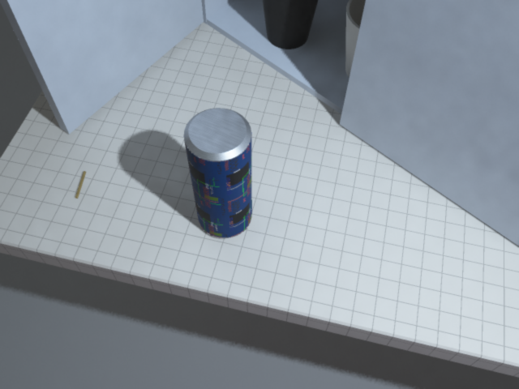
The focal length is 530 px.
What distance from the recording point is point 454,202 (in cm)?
53.3

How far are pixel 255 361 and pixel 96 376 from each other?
0.314 m

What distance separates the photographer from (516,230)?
49.6cm

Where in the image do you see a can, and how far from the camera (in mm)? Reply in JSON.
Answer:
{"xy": [220, 170], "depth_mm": 413}

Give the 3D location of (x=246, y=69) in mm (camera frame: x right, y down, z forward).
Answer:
(-15, -150, 635)

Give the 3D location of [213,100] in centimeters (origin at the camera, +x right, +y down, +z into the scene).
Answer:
(-5.2, -10.7, 60.7)

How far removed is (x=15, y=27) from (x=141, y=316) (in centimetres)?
76.5

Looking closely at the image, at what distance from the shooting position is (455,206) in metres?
0.535

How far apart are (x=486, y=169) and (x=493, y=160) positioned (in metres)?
0.015

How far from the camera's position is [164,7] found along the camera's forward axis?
597 mm

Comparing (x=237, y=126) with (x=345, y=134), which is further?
(x=345, y=134)

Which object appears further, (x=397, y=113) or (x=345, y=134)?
(x=345, y=134)

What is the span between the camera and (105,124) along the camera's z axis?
58.7cm

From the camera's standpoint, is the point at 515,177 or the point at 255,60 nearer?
the point at 515,177

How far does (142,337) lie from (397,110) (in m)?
0.783

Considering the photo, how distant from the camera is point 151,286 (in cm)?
50.8

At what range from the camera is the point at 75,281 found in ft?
3.776

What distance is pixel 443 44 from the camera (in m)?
0.422
